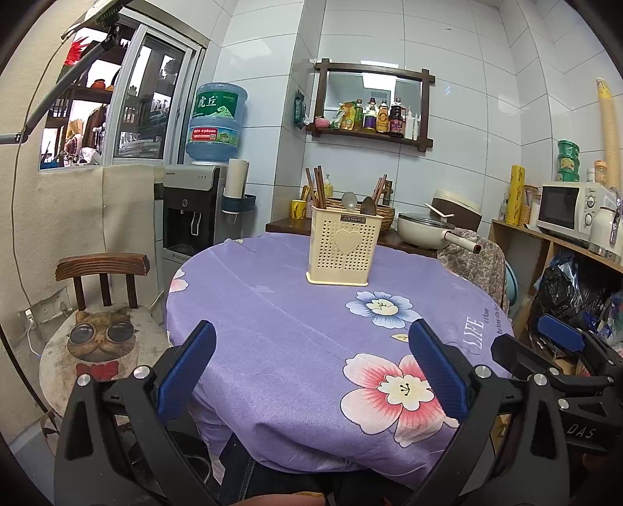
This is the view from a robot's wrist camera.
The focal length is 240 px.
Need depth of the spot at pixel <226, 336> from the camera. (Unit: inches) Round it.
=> 11 inches
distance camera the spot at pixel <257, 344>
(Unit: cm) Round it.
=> 28 centimeters
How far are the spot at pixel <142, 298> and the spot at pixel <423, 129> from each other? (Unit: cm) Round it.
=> 182 centimeters
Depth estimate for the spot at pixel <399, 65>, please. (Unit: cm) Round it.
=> 114 centimeters
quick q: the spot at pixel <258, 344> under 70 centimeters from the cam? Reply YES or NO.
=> YES
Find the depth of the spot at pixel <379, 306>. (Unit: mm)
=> 425 millimeters
